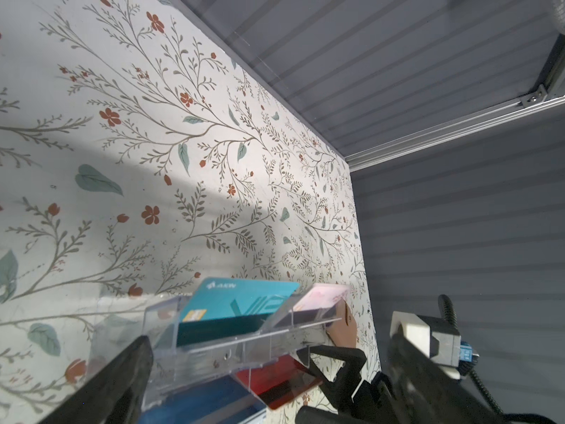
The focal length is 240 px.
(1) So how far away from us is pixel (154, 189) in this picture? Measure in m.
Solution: 0.209
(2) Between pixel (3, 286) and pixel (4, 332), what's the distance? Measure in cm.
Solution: 2.3
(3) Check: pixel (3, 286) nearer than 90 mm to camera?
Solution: no
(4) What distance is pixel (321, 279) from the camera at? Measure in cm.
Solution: 44.8
